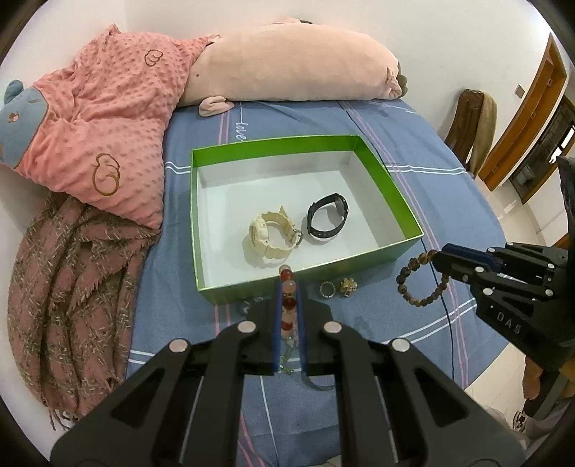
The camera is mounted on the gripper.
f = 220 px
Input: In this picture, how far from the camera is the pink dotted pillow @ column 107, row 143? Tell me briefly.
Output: That's 8 inches.
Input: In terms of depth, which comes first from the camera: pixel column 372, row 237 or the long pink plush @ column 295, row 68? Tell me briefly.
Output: Pretty sure it's pixel column 372, row 237.
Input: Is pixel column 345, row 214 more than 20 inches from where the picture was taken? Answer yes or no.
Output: No.
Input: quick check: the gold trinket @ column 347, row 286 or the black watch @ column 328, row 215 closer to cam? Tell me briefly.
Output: The gold trinket is closer to the camera.
